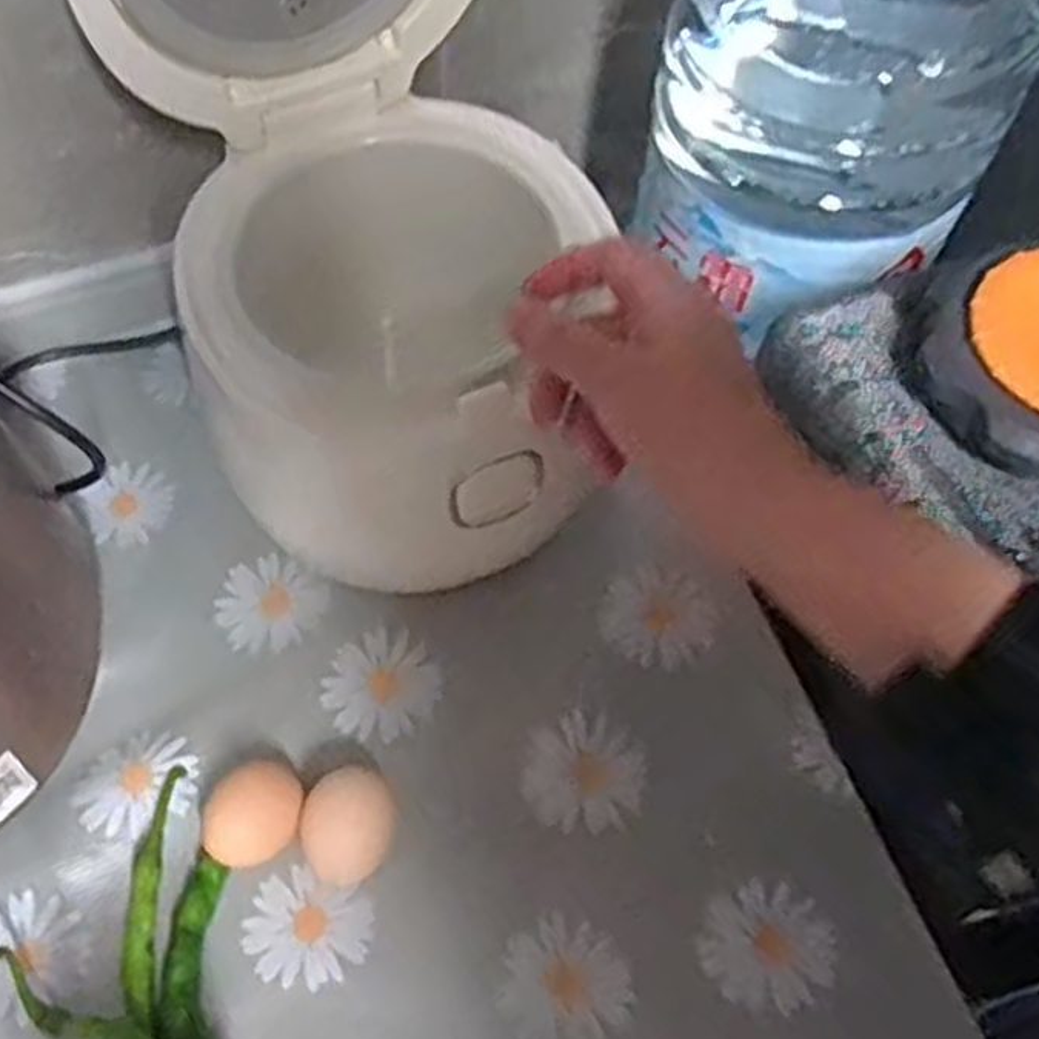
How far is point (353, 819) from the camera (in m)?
0.515
